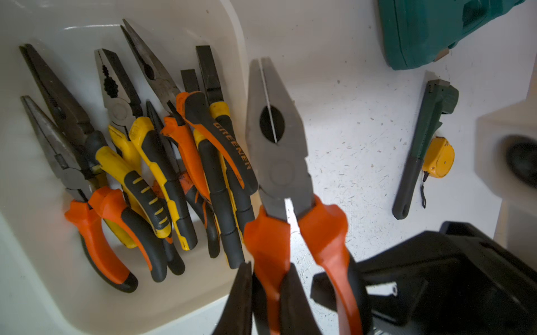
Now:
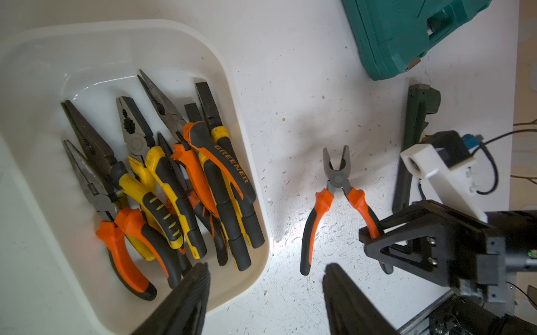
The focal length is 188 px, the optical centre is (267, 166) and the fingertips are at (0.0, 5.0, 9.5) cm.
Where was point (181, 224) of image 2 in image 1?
[169, 210]
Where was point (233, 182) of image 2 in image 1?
[234, 168]
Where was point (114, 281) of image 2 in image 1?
[87, 270]
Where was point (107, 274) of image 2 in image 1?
[78, 261]
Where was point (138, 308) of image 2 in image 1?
[115, 300]
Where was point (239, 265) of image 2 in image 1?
[230, 263]
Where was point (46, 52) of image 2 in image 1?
out of view
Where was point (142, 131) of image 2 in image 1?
[127, 96]
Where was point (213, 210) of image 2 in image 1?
[207, 197]
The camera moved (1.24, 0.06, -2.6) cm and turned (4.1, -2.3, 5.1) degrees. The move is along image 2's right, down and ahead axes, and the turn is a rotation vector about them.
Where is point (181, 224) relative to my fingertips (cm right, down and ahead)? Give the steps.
Match in image 1: (169, 210)
Lens distortion: small
Corrected for the turn = (169, 210) rotated by (-4.1, 2.3, -5.1) degrees = (181, 232)
Parallax in y = 232 − 224 = 8 px, too small to triangulate
Depth ≈ 19.6 cm
Right of the camera ≈ -9.0 cm
Down from the camera ≈ 5.7 cm
From the fingertips = (right, down, depth) − fingertips = (-9.0, 5.7, 19.6) − (0.0, 5.0, 9.5) = (-9.0, 0.7, 10.1) cm
Between the fingers? no
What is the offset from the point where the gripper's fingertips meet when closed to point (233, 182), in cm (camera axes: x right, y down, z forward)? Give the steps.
Match in image 1: (234, 168)
Lens distortion: small
Corrected for the turn = (234, 168) rotated by (-4.1, 2.3, -5.1) degrees = (243, 184)
Parallax in x = 243 − 233 = 10 px
Pixels from centre = 243 − 267 = -24 px
Depth = (focal length × move right − pixels from centre × move ahead) ÷ parallax = (188 × 1.24 − (-24) × (-2.6)) ÷ 10 = (233.12 − 62.4) ÷ 10 = 170.72 ÷ 10 = 17.1 cm
Right of the camera = (x − centre x) × depth ÷ focal length = (233 − 267) × 17.1 ÷ 188 = -3.1 cm
Down from the camera = (y − centre y) × depth ÷ focal length = (182 − 166) × 17.1 ÷ 188 = 1.5 cm
From the fingertips = (right, down, depth) − fingertips = (-3.1, 1.5, 17.1) − (0.0, 5.0, 9.5) = (-3.1, -3.5, 7.6) cm
Between the fingers? no
